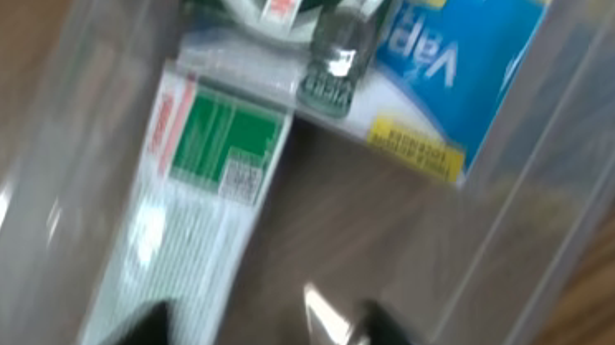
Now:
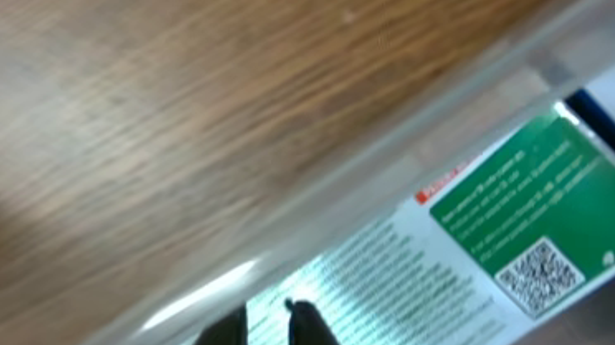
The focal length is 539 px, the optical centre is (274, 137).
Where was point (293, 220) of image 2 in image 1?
[20, 148]
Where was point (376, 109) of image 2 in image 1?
[56, 64]
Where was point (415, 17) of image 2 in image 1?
[65, 1]
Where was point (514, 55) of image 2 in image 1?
[122, 11]
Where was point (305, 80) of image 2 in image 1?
[9, 55]
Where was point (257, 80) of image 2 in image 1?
out of view
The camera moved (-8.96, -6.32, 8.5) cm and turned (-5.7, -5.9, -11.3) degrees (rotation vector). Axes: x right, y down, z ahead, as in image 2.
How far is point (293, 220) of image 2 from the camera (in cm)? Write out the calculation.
In image 1: (20, 148)
Lens distortion: small
With the camera's turn undone = (20, 148) rotated by (5.7, 5.9, 11.3) degrees = (91, 52)
Disparity in x = 91 - 293 = -202 px
Pixels from centre = 91 - 274 = -183 px
Depth = (focal length * move right - pixels from centre * move ahead) / disparity = (539 * (-8.96) - (-183) * 8.5) / (-202) = (-4829.44 - (-1555.5)) / (-202) = -3273.94 / (-202) = 16.2 cm
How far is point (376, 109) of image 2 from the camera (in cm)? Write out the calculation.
In image 1: (56, 64)
Lens distortion: small
With the camera's turn undone = (56, 64) rotated by (5.7, 5.9, 11.3) degrees = (137, -24)
Disparity in x = 137 - 376 = -239 px
Pixels from centre = 137 - 274 = -137 px
Depth = (focal length * move right - pixels from centre * move ahead) / disparity = (539 * (-8.96) - (-137) * 8.5) / (-239) = (-4829.44 - (-1164.5)) / (-239) = -3664.94 / (-239) = 15.3 cm
